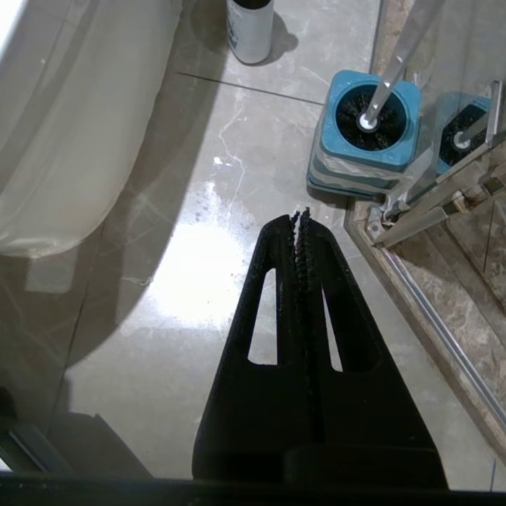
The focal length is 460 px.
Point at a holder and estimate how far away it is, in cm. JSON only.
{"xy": [366, 133], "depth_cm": 48.9}
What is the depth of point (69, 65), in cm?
32.7
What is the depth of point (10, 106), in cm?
27.2
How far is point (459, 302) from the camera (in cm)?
55.9
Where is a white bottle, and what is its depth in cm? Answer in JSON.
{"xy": [249, 29], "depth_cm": 56.9}
